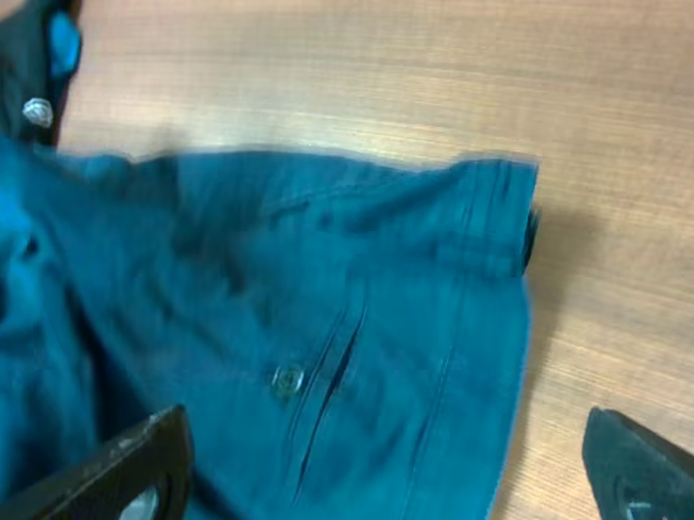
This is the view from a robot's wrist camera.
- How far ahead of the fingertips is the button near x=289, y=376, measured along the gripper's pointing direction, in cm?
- 14cm.
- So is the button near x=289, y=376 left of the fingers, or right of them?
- Left.
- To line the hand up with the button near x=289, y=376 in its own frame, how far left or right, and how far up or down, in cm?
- Left: 6cm / down: 10cm.
